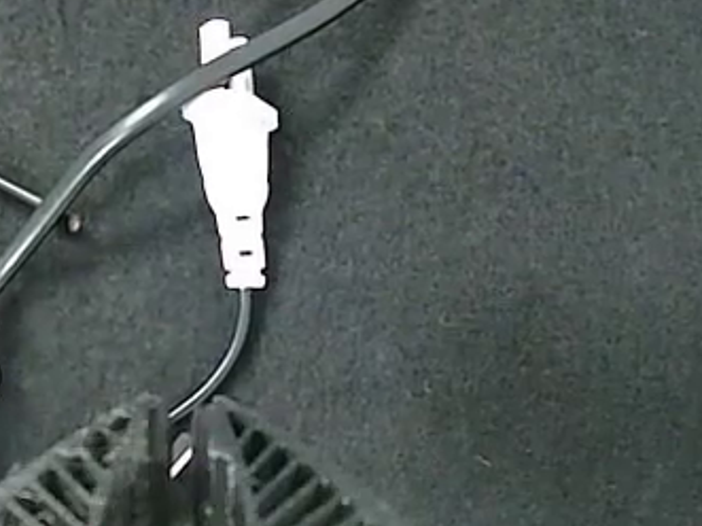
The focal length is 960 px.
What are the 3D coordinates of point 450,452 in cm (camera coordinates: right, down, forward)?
(1.9, 3.6, 18.8)

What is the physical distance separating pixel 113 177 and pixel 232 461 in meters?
0.10

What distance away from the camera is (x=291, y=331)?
0.637 feet

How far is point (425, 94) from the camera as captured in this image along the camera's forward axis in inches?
8.12

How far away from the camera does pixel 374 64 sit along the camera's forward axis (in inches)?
8.20

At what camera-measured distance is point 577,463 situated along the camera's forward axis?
187mm

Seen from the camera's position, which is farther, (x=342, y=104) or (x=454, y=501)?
(x=342, y=104)

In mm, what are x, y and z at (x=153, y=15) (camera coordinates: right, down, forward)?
(-44, -55, 213)

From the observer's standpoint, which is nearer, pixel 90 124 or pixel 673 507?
pixel 673 507

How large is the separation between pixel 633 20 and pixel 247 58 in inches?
3.16

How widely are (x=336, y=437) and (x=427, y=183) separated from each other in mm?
55

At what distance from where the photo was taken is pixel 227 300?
0.20m

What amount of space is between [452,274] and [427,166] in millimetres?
23

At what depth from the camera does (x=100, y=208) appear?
0.20 m

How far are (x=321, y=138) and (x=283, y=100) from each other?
1.2 centimetres

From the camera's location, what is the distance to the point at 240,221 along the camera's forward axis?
19.1 centimetres

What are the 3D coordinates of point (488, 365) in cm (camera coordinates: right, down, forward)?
(2.7, 2.0, 19.2)

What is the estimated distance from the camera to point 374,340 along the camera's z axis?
0.19m

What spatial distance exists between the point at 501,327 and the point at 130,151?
85 millimetres

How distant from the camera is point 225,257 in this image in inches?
7.54
